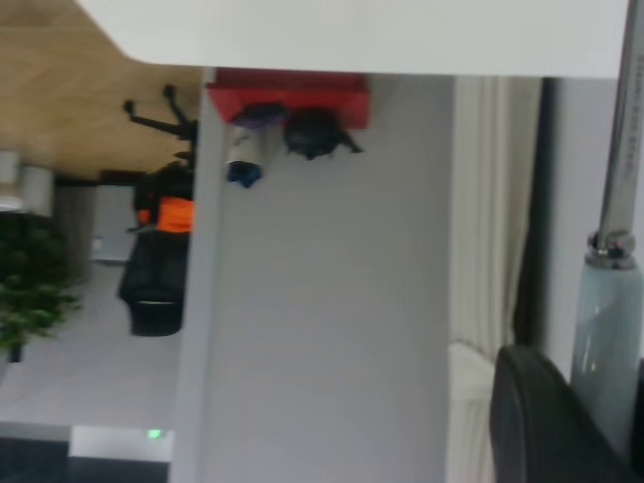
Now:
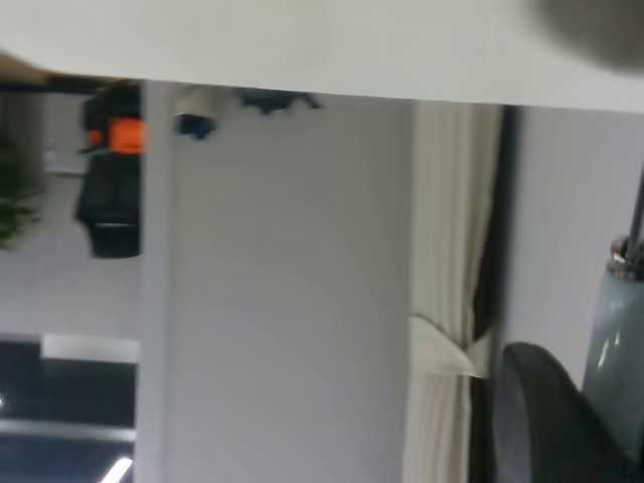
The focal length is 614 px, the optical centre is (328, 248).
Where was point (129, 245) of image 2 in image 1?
[168, 322]
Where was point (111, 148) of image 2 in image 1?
[159, 226]
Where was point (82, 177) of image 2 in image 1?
[126, 264]
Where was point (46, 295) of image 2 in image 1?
[83, 382]
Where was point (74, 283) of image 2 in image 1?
[111, 369]
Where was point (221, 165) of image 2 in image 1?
[266, 210]
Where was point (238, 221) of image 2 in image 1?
[281, 263]
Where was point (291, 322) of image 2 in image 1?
[330, 363]
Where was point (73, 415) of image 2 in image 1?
out of view
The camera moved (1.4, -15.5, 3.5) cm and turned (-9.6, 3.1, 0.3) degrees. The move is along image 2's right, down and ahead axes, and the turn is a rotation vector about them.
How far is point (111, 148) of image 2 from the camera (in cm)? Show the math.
Same point in image 1: (159, 226)
Lens distortion: small
With the camera's turn undone = (159, 226) rotated by (9.6, -3.1, -0.3) degrees = (118, 121)
Disparity in y = 121 - 148 = -27 px
Pixels from centre = 121 - 248 = -127 px
Depth = (focal length × move down - pixels from centre × move ahead) / disparity = (614 × (-15.5) - (-127) × 3.5) / (-27) = (-9517 - (-444.5)) / (-27) = -9072.5 / (-27) = 336.0 cm
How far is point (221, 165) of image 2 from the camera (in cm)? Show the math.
Same point in image 1: (266, 210)
Lens distortion: small
With the camera's turn undone = (266, 210) rotated by (9.6, -3.1, -0.3) degrees = (230, 104)
Disparity in y = 104 - 165 = -61 px
Pixels from centre = 104 - 248 = -144 px
Depth = (focal length × move down - pixels from centre × move ahead) / disparity = (614 × (-15.5) - (-144) × 3.5) / (-61) = (-9517 - (-504)) / (-61) = -9013 / (-61) = 147.8 cm
